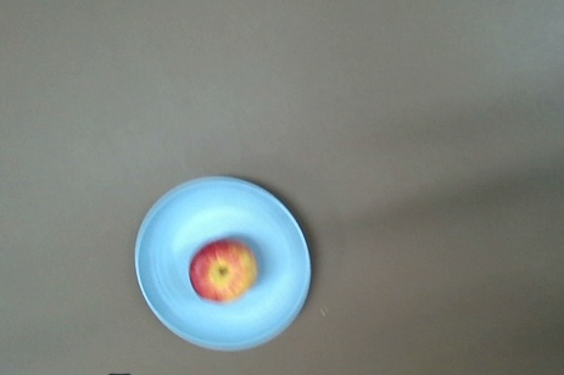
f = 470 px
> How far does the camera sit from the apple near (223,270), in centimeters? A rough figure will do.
Around 49 centimeters.
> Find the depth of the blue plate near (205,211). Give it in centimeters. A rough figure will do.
About 54 centimeters from the camera.
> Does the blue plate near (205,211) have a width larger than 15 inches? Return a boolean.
False
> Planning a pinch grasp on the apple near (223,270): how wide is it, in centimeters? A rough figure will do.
7 centimeters or so.
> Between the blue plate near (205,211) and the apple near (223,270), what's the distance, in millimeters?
roughly 87 millimeters
